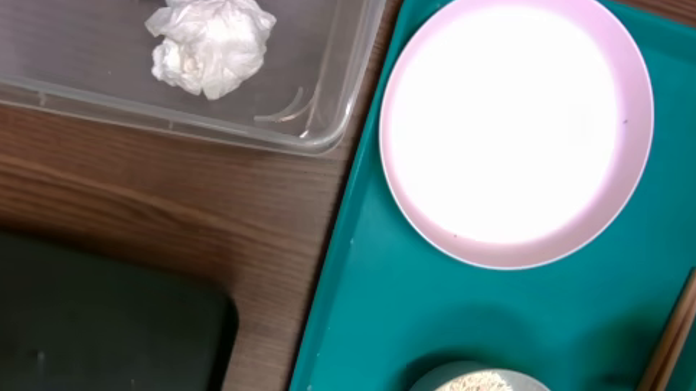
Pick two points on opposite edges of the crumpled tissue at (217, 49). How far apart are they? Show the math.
Real span ~ 7.2 cm
Endpoints: (153, 49), (265, 49)
Span in the image = 265 - 153 = 112 px
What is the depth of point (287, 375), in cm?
35.4
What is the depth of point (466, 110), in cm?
32.3
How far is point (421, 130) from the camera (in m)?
0.322
